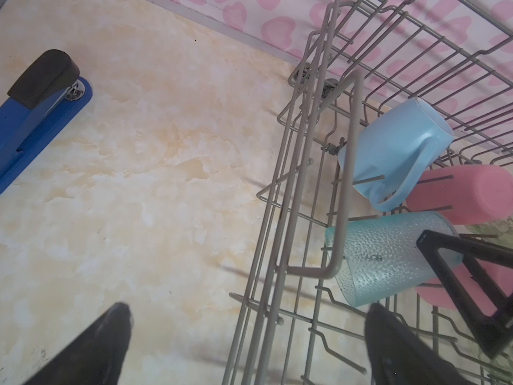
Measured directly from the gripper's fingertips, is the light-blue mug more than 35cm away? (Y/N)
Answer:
N.
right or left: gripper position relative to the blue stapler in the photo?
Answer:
Right.
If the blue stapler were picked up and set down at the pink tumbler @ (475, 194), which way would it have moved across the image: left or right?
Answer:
Right.
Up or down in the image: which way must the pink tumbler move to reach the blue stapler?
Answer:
Up.
